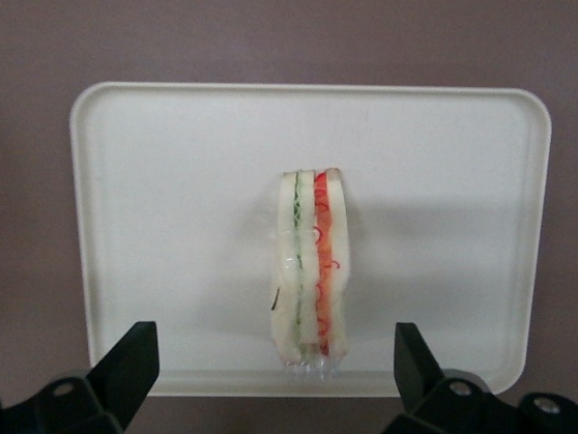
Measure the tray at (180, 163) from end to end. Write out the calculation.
True span ≈ 38.1 cm
Edges: (80, 238), (537, 244)
Span in pixels = √((537 - 80)² + (244 - 238)²) = 457 px
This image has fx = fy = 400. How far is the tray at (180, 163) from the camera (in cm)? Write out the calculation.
Distance = focal length · true span / span in pixels = 400 · 38.1 / 457 = 33.3 cm
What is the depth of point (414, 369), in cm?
11.7
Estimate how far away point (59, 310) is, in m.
0.35
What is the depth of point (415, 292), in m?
0.34
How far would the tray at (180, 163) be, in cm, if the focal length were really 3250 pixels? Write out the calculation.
Distance = focal length · true span / span in pixels = 3250 · 38.1 / 457 = 271.0 cm
